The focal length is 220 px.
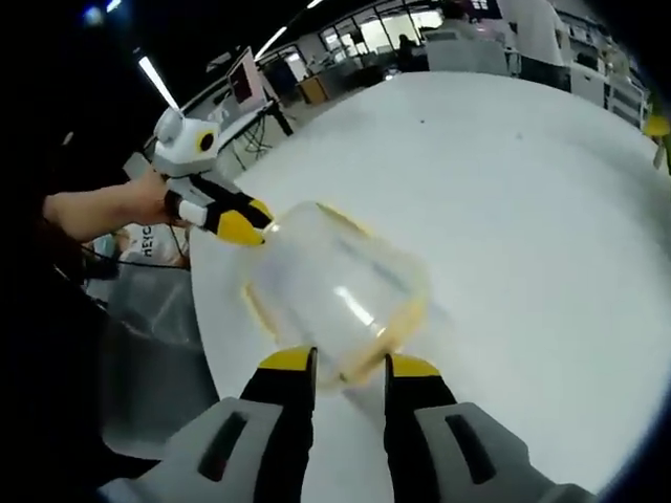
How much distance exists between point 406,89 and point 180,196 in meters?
0.771

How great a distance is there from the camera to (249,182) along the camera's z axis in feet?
1.918

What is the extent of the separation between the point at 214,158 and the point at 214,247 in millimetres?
275

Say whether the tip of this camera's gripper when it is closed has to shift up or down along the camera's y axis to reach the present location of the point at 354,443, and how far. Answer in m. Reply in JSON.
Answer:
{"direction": "down", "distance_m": 0.104}

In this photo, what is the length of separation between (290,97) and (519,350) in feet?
20.292

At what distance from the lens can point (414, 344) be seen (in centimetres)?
17.2

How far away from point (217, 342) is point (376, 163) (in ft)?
1.253

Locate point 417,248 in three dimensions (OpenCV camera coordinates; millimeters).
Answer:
(78, -7, 226)

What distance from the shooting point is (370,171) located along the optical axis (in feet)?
1.138

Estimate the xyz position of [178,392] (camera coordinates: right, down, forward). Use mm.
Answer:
(-224, 186, 195)

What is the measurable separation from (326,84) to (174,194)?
5.099 metres

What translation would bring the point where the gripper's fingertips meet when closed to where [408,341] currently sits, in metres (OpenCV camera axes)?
(0.045, 0.019, 0.049)

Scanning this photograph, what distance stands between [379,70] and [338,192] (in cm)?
508.8

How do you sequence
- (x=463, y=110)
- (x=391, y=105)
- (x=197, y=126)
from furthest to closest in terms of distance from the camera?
(x=391, y=105) > (x=463, y=110) > (x=197, y=126)

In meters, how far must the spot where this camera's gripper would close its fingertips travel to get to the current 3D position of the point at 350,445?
0.107

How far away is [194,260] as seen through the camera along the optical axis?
464 mm

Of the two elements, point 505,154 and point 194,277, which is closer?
point 505,154

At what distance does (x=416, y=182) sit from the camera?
285 millimetres

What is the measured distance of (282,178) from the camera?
483mm

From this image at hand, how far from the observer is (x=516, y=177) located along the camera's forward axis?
0.216 meters

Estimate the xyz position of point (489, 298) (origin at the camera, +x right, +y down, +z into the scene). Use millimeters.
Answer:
(128, 38, 163)

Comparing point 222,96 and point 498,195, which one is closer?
point 498,195

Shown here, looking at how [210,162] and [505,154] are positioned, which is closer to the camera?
[210,162]

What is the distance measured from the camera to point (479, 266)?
0.184 metres

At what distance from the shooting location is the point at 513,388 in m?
0.111

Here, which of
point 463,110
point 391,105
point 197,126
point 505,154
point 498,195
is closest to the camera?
point 197,126

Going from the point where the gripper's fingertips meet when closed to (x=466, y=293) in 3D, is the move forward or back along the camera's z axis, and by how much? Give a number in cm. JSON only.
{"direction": "forward", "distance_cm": 4.8}
